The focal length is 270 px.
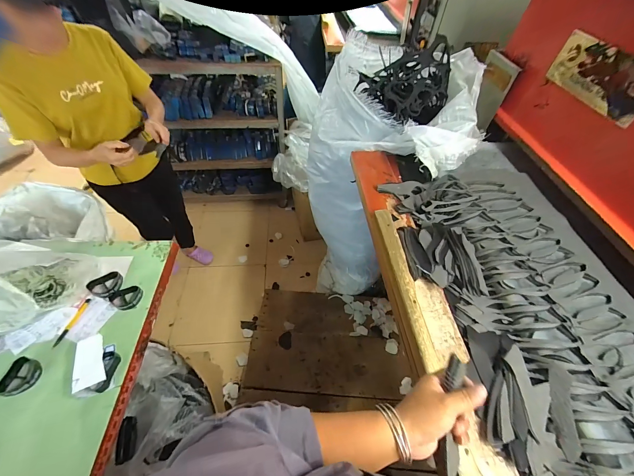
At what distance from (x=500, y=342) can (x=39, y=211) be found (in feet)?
5.33

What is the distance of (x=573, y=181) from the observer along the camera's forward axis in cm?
66.1

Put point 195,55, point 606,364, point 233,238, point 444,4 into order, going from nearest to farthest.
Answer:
1. point 606,364
2. point 444,4
3. point 195,55
4. point 233,238

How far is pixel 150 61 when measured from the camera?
1342 mm

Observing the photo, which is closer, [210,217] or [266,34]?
[266,34]

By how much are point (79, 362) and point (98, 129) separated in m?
0.80

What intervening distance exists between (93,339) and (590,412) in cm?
103.4

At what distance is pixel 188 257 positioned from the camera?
1.75 m

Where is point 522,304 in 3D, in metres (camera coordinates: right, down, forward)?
(0.426, 0.139, 0.555)

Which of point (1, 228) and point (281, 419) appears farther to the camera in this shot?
point (1, 228)

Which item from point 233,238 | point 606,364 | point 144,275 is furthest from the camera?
point 233,238

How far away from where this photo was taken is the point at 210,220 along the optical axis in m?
2.05

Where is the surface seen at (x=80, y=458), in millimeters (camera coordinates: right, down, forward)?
(-533, 496, 604)

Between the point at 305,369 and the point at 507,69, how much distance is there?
1437 mm

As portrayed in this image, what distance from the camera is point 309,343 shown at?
1413 millimetres

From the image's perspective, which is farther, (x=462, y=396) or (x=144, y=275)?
(x=144, y=275)

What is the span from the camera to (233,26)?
136.1 centimetres

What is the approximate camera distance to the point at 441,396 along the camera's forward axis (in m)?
0.33

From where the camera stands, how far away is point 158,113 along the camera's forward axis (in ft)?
3.33

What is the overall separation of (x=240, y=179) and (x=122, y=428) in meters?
1.58

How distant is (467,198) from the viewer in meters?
0.71

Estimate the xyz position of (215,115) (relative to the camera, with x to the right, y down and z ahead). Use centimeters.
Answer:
(-59.8, -72.3, 158.3)

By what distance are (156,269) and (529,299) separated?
1.04 metres
